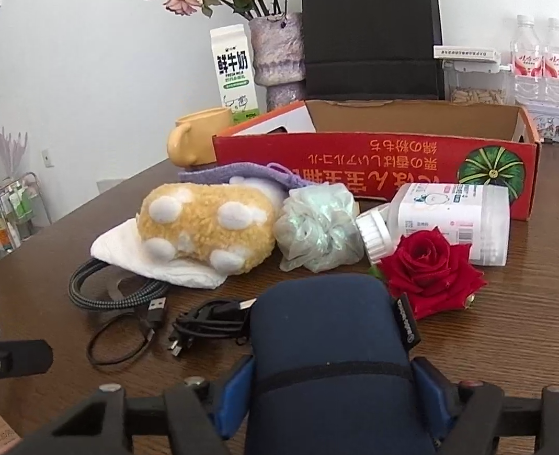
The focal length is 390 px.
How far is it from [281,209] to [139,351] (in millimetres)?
133

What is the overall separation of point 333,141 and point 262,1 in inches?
19.97

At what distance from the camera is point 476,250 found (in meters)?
0.226

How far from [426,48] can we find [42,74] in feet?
4.903

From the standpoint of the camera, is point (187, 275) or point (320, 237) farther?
point (187, 275)

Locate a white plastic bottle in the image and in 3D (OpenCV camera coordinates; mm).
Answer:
[444, 224], at (104, -3, 232)

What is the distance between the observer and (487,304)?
206mm

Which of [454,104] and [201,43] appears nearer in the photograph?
[454,104]

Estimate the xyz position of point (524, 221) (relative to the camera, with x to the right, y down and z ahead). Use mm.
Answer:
(209, -10, 288)

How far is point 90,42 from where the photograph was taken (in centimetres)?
112.5

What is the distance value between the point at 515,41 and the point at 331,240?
1.996 ft

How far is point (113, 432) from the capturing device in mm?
67

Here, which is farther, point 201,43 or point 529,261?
point 201,43

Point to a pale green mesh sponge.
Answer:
[318, 229]

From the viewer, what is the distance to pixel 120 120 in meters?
1.195

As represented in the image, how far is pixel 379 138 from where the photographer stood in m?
0.320

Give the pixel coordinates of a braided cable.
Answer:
(109, 295)

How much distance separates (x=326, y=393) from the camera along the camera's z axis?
10.5 cm

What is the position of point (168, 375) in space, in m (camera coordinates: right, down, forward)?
(-0.064, 0.080, 0.201)

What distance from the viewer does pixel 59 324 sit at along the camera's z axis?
268 millimetres

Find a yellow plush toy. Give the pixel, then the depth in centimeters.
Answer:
(208, 224), 25.9 centimeters

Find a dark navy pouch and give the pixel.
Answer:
(329, 355)

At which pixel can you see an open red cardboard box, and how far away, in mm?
(376,161), 333 mm
